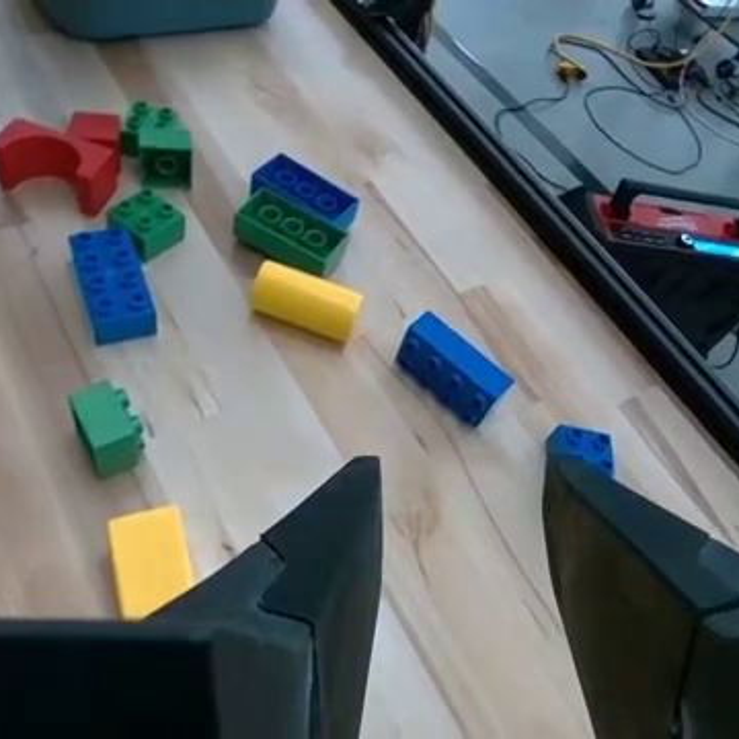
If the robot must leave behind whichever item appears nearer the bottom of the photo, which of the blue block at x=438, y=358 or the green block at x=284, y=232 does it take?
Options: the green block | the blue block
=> the green block
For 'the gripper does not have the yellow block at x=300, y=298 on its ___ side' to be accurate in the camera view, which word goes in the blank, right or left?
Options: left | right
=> right
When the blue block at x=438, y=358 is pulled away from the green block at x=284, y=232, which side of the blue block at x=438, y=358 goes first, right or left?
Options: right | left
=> right
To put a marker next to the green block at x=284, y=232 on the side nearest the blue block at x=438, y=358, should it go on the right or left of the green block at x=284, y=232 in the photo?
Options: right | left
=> right
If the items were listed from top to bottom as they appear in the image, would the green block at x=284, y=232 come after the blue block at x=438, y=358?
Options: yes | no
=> no
